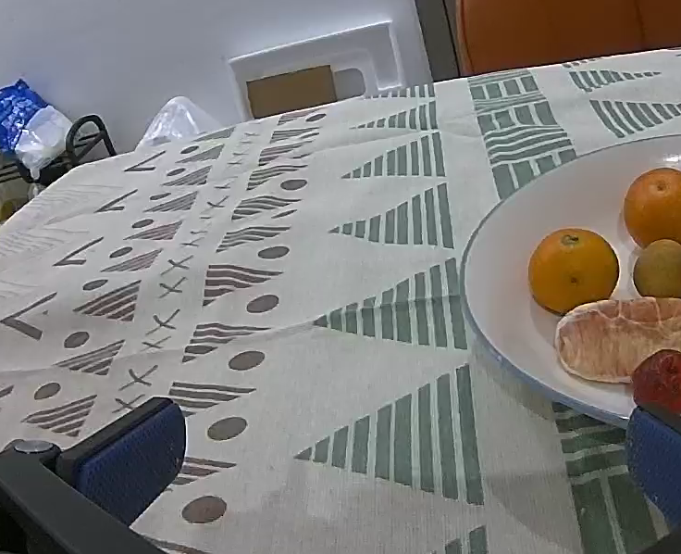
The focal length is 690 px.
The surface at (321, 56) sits 1.78 metres from the camera.
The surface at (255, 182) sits 0.52 metres from the camera.
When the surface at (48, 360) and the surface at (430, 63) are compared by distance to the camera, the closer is the surface at (48, 360).
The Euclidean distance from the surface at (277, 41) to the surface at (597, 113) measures 1.48 metres.
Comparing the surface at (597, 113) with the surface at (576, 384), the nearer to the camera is the surface at (576, 384).
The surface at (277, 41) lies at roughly 1.80 metres from the camera.
